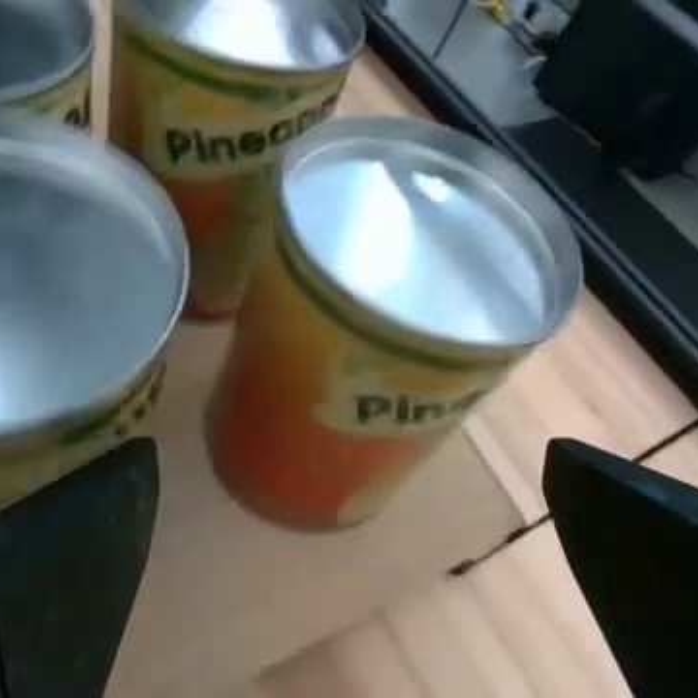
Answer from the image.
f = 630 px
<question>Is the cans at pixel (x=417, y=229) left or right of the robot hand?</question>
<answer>right</answer>
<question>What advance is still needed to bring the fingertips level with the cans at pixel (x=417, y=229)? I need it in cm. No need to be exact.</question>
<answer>4cm</answer>
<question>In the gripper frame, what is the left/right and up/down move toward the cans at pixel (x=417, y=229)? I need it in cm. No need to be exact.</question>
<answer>1cm to the right, then 3cm up</answer>
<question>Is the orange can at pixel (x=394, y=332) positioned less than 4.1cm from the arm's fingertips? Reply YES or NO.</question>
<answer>YES</answer>
